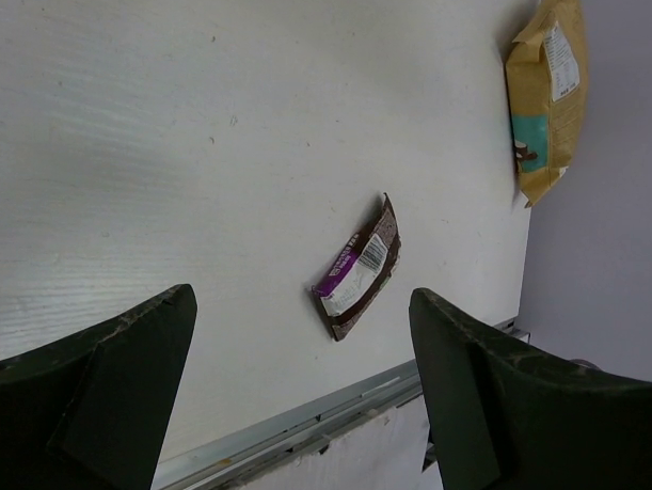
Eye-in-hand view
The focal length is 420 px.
point-to-point distance the pouch at (542, 90)–the point at (524, 249) (metres)	0.286
the point at (524, 249) observed depth (metres)	0.737
the pouch at (542, 90) distance from lens (metres)	0.554
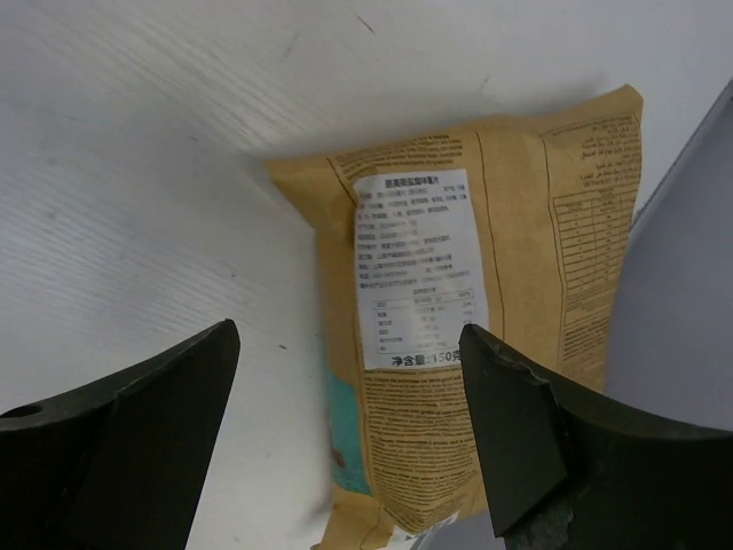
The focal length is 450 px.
point-to-point distance the point at (669, 238)–the larger tan-brown pouch at (504, 288) (metres)	0.238
the point at (352, 524) observed depth (metres)	0.273
the larger tan-brown pouch at (504, 288) distance from lens (metres)	0.208
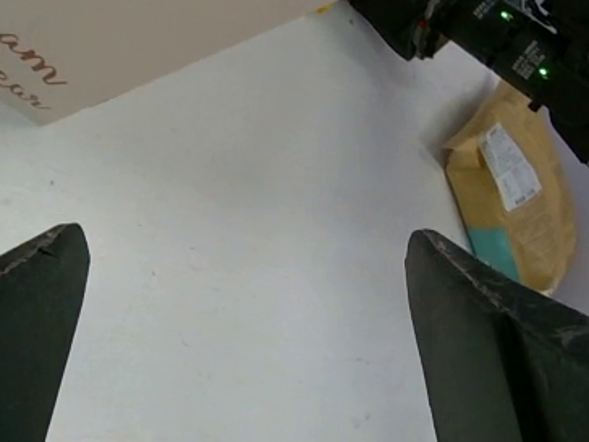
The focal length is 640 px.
point-to-point distance the point at (523, 167)–the white label at (513, 188) (metres)	0.030
the white label at (513, 188) observed depth (metres)	0.703
the point at (374, 327) distance from lens (metres)	0.613
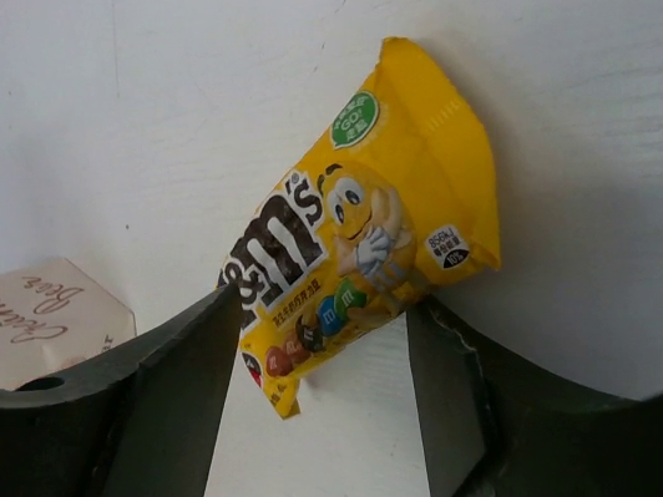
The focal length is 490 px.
point-to-point distance the crinkly yellow chocolate-sweet packet at (369, 213)–the point at (150, 153) (metres)	0.165
the crinkly yellow chocolate-sweet packet at (369, 213) observed depth (metres)	0.117
the point at (101, 70) distance from lens (metres)	0.259
